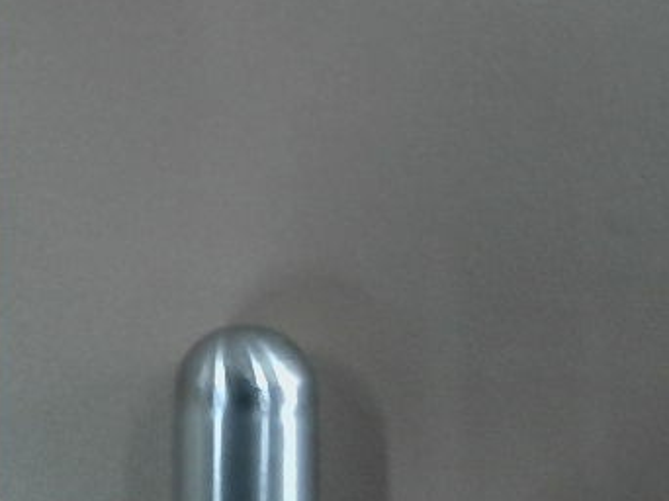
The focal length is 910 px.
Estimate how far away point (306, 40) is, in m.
0.166
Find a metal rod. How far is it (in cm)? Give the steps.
Location: (245, 382)
Opposite edges: (178, 487), (313, 487)
Size in pixels = 313 - 178 = 135 px
True size: about 2.3 cm
Distance = focal length * true size / size in pixels = 910 * 2.3 / 135 = 15.5 cm
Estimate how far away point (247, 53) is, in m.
0.168
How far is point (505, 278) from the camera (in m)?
0.158
